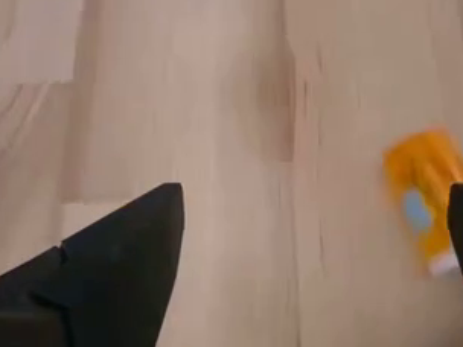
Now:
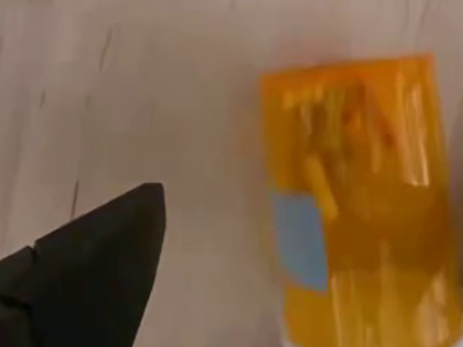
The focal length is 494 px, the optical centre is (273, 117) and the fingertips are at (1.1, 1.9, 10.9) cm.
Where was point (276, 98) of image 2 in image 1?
[391, 165]
